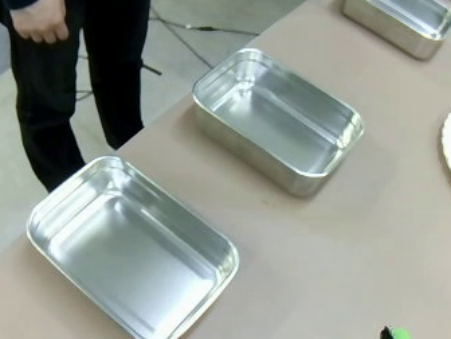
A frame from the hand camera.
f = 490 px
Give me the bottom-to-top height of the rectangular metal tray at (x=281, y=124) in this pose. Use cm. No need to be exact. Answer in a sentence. Its top is 5 centimetres up.
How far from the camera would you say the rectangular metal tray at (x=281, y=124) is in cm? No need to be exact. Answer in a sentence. I'd say 61 centimetres.
